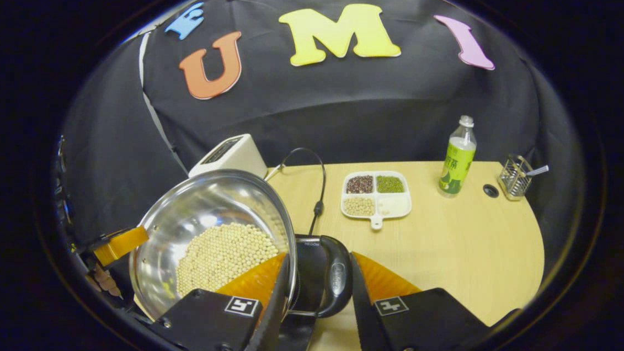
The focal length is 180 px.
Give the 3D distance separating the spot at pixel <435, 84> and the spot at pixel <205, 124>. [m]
0.880 m
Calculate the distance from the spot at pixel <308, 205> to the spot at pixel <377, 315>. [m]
0.374 m
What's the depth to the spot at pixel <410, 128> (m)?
0.535 m
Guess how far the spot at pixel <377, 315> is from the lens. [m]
0.051 m
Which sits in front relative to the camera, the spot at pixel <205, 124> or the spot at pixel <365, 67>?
The spot at pixel <365, 67>
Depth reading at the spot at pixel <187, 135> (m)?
0.628 m
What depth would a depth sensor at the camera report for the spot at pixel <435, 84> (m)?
0.407 m
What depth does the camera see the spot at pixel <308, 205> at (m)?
0.423 m
